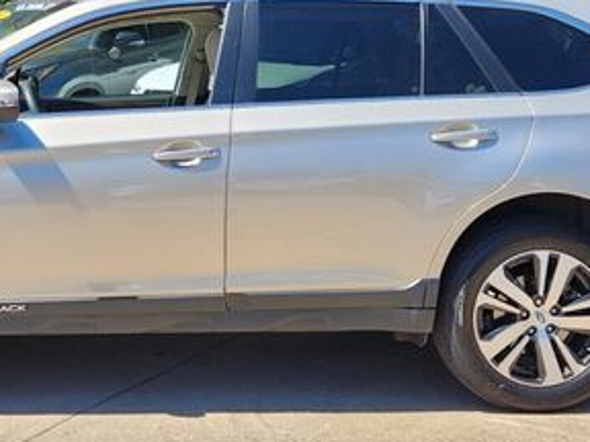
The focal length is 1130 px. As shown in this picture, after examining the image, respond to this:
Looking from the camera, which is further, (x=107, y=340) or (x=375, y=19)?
(x=107, y=340)

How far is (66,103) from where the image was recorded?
4.59 metres

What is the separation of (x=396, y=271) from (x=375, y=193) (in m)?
0.33

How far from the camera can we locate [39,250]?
14.3 ft

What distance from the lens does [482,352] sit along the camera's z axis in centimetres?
467

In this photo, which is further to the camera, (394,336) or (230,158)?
(394,336)

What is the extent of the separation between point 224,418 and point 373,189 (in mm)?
1098

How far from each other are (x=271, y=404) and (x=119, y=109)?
1.38 metres

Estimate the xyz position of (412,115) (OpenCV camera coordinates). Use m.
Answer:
(0.47, -0.42, 4.56)

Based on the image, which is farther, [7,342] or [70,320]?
[7,342]

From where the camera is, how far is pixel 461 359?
4.67 metres

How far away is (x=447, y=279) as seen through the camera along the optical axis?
15.4ft

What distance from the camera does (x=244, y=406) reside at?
473 centimetres

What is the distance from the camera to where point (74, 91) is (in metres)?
4.71

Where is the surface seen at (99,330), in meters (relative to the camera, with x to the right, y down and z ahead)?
(-0.78, 0.44, 4.47)

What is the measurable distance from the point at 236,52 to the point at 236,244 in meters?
0.79

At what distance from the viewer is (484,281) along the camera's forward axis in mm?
4635

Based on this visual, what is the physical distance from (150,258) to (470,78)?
1499 mm

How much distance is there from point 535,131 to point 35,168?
1.99 m

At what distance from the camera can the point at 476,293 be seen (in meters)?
4.64

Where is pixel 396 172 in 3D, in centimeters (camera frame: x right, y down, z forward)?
(39, -19, 451)
